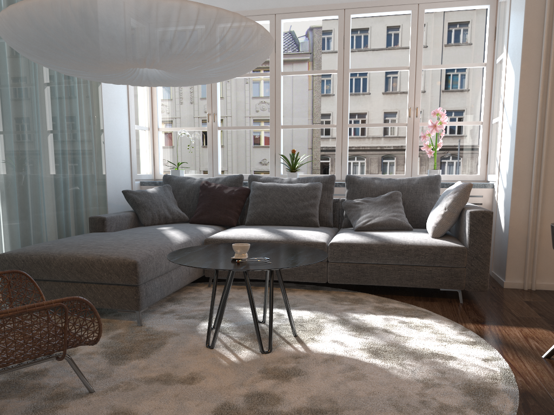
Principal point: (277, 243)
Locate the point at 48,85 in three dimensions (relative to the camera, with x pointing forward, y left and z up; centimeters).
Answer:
(363, 173, 120)

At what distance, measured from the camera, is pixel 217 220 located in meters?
4.24

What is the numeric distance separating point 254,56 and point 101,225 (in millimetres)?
1950

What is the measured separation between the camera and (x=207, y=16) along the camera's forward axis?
2151 mm

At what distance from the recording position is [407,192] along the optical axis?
4106 mm

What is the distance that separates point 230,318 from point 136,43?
5.28 ft

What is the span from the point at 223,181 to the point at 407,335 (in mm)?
2500

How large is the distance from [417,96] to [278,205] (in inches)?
69.8

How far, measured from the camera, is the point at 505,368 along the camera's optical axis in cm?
220

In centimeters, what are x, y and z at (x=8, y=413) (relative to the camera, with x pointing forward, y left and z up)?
(178, 100, -63)

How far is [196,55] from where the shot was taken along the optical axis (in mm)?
2376

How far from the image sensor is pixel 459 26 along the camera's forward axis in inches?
2034

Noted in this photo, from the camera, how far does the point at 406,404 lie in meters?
1.86

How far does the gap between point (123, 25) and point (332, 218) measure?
268cm

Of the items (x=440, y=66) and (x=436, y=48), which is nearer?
(x=440, y=66)

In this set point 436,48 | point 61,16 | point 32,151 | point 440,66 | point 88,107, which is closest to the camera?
point 61,16

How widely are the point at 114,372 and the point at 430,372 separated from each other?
56.0 inches

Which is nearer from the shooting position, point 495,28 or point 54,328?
point 54,328

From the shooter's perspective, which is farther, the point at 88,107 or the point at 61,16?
the point at 88,107

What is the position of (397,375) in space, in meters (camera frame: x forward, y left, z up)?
(2.11, -0.53, -0.59)

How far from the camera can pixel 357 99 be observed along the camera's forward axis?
57.5 meters

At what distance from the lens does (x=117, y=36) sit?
2.15 m

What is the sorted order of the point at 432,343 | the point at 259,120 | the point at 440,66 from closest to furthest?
the point at 432,343 → the point at 440,66 → the point at 259,120
